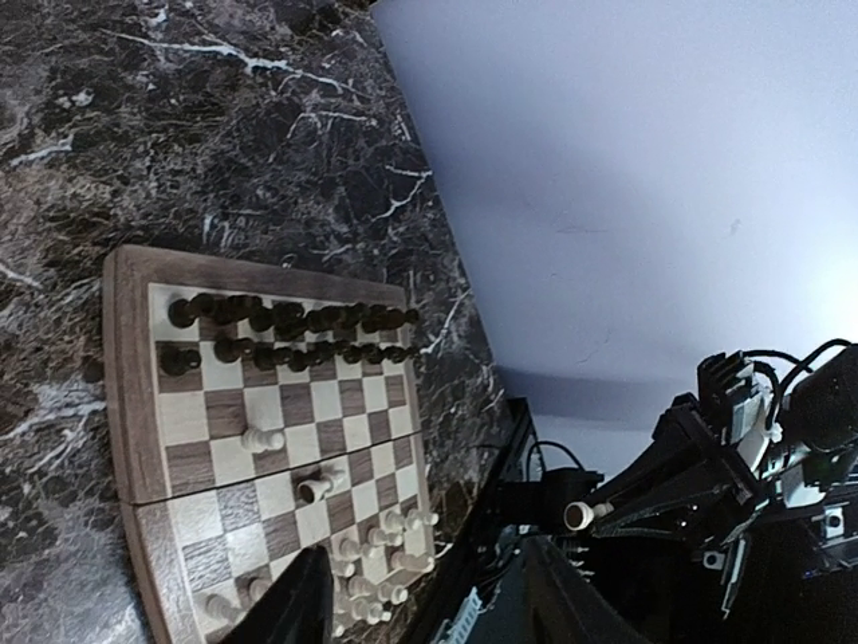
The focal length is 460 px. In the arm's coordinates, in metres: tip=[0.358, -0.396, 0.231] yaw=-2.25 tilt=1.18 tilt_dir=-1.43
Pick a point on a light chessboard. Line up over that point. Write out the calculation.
Light chessboard: pixel (216, 515)
Spot straight below the gripper: (95, 492)
Offset right in the picture ≈ 0.070 m
Offset up in the picture ≈ -0.008 m
Picture right, in the arm's axes = (cos(yaw), sin(yaw)) = (cos(-2.25), sin(-2.25)) = (-0.628, -0.778)
Picture up, in the arm's axes = (-sin(yaw), cos(yaw)) = (0.778, -0.628)
Move = offset right × picture right + offset up × picture up = 0.070 × (-0.628, -0.778) + (-0.008) × (0.778, -0.628) = (-0.050, -0.049) m
Goal = tip + move = (0.358, -0.396) + (-0.050, -0.049) = (0.308, -0.445) m
Length of the move = √((-0.050)² + (-0.049)²) = 0.070 m
Lined up to begin with (within 0.02 m)? 0.070 ≥ 0.02, so no
